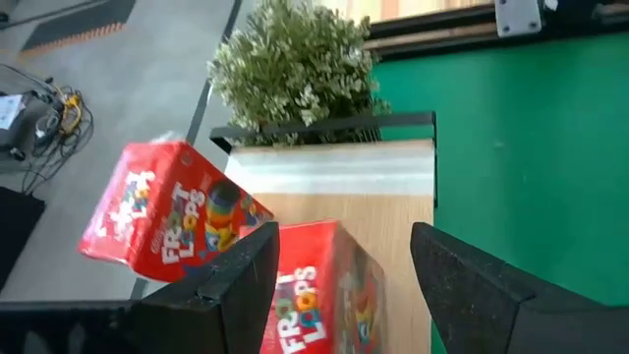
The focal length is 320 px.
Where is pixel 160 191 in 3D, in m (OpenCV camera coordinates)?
(-0.082, 0.006, 0.167)

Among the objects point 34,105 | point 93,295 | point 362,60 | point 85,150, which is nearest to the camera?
point 362,60

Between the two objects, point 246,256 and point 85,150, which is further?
point 85,150

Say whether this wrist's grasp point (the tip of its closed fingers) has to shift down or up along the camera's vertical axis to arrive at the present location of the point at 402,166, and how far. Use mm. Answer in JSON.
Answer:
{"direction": "up", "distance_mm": 30}

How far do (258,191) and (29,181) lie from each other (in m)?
2.624

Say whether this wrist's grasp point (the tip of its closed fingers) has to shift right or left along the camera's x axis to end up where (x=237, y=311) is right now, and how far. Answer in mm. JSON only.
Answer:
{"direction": "left", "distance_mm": 27}

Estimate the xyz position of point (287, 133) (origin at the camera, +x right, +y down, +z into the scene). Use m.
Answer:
(-0.027, -0.042, 0.288)

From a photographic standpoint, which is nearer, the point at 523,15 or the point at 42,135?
the point at 523,15

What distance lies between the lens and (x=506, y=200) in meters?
0.355

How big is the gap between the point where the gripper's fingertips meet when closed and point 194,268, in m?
0.121

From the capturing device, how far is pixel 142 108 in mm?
2051

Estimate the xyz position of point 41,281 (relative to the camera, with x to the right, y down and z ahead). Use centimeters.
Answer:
(-147.4, 54.5, 168.5)

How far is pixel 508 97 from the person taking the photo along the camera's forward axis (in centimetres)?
40.3

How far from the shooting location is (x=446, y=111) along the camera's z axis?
42.4 cm

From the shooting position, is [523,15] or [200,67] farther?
[200,67]

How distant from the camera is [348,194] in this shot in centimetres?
26.0

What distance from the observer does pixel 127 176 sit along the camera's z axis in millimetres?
171

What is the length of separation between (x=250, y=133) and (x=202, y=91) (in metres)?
1.824

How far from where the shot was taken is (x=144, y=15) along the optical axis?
8.504ft

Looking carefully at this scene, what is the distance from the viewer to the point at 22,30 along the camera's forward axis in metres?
3.277

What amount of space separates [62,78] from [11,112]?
449 mm

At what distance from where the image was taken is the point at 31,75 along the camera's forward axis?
2.679m

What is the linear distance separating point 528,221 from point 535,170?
0.062 m

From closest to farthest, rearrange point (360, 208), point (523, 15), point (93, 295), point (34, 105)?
point (360, 208), point (523, 15), point (93, 295), point (34, 105)

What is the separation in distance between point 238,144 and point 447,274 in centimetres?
26.6

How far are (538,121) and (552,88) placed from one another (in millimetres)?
50

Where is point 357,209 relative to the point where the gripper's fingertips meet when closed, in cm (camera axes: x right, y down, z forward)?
(2.1, 0.5, 14.3)
